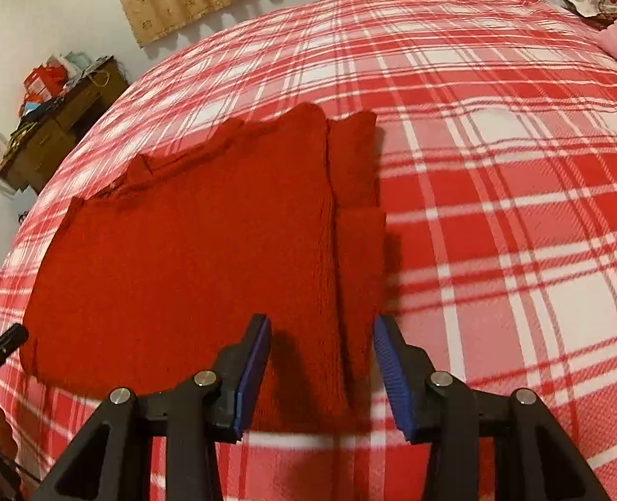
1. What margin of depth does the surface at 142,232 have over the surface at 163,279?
roughly 1.8in
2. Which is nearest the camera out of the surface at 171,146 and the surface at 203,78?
the surface at 171,146
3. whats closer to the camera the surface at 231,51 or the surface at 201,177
the surface at 201,177
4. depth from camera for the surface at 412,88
roughly 10.1in
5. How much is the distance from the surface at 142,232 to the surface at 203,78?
roughly 17.3in
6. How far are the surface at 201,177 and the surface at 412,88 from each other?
roughly 9.0in
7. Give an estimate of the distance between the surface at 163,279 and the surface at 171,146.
roughly 9.2in
